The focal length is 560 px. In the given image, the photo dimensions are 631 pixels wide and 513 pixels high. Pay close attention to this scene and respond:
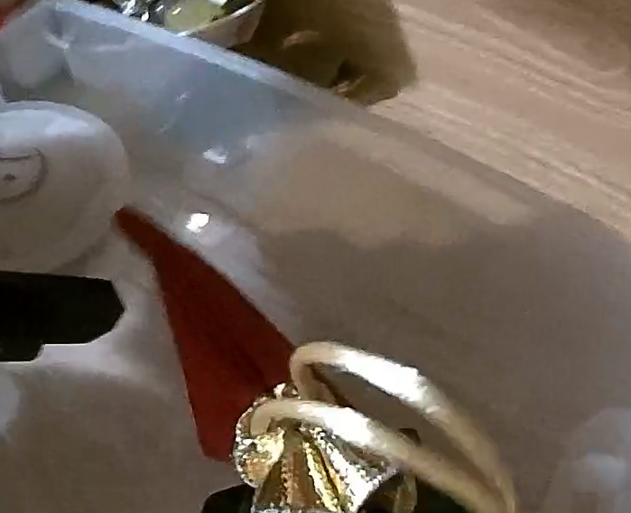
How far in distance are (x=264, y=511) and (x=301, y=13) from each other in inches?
9.48

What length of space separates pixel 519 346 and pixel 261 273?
3.59 inches

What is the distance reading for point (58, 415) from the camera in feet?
0.54

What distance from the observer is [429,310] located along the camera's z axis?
7.03 inches

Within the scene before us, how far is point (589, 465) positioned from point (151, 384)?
0.14 meters

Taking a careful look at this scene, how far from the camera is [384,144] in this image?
14.0 centimetres

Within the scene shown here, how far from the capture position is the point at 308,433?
88 millimetres

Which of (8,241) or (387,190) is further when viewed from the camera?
(387,190)

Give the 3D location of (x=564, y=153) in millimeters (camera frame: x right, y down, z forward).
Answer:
(113, -49, 234)

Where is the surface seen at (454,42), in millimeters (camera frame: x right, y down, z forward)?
(61, -96, 230)

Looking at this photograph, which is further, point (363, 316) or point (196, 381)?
point (363, 316)

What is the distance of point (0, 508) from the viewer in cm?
14.4

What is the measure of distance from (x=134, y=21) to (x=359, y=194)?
0.312 ft

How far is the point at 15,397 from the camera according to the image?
0.548 ft

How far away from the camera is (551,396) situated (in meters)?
0.16

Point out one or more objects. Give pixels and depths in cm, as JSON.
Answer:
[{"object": "red pouch", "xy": [220, 334], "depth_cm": 13.8}, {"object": "jar", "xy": [17, 190], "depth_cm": 12.3}]

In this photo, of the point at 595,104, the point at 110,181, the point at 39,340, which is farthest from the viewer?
the point at 595,104

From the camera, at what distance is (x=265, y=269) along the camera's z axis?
7.71 inches
